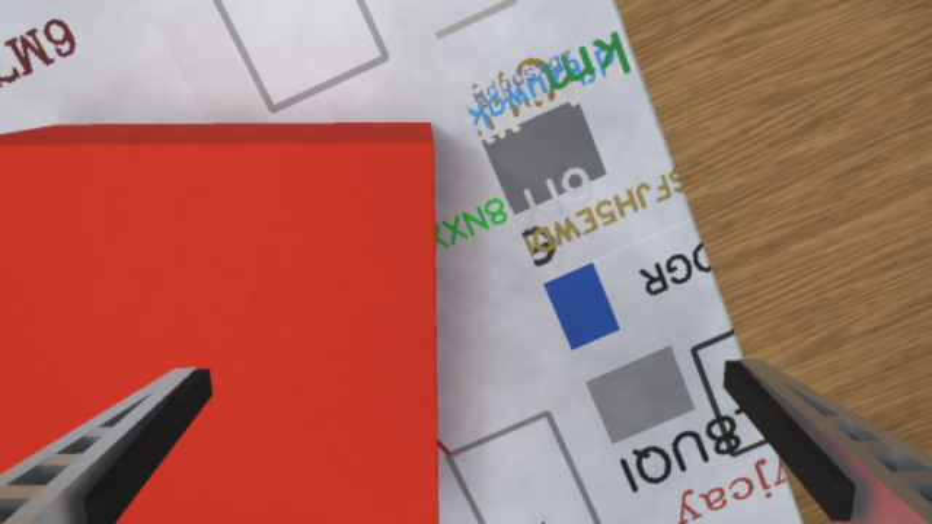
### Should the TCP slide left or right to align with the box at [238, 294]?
left

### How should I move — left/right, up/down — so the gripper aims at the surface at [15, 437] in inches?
left by 7.0, down by 3.5

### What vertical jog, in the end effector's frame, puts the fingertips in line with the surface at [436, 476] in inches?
down by 4.5

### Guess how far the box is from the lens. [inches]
11.1

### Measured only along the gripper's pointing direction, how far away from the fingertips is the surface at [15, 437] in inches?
5.8

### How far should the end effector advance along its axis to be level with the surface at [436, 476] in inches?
6.1

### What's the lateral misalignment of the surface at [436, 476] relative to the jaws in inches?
left by 0.5

